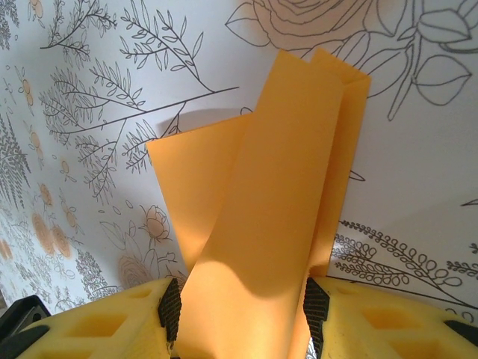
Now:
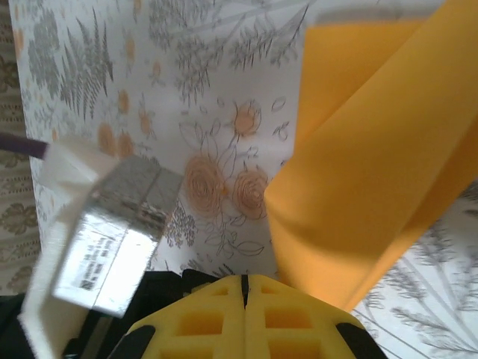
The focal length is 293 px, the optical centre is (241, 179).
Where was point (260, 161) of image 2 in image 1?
[179, 266]
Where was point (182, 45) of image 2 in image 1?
[80, 143]
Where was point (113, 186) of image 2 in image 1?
moved
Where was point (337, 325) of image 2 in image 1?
on the gripper
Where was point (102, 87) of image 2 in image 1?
[23, 178]
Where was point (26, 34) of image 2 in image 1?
out of view
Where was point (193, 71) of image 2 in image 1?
[97, 170]
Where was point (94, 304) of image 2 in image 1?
out of view
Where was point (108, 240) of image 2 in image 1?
out of view
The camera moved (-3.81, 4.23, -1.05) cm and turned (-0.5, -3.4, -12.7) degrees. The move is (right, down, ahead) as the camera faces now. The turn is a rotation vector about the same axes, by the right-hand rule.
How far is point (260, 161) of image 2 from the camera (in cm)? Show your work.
Match in image 1: (179, 266)
Lens distortion: small
With the camera's turn undone = (179, 266) rotated by (0.5, 3.4, 12.7) degrees = (180, 249)
Parallax in y = 249 - 161 = 88 px
Pixels from centre = 249 - 179 = 70 px
Depth = (focal length · move down - pixels from centre · move ahead) / parallax = (293 · 4.23 - 70 · (-1.05)) / 88 = (1239.39 - (-73.5)) / 88 = 1312.89 / 88 = 14.9 cm
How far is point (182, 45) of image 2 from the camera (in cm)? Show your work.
Match in image 1: (80, 143)
Lens distortion: small
With the camera's turn undone = (80, 143) rotated by (0.5, 3.4, 12.7) degrees = (113, 110)
Parallax in x = 113 - 182 = -69 px
Pixels from centre = 113 - 241 = -128 px
Depth = (focal length · move right - pixels from centre · move ahead) / parallax = (293 · (-3.81) - (-128) · (-1.05)) / (-69) = (-1116.33 - 134.4) / (-69) = -1250.73 / (-69) = 18.1 cm
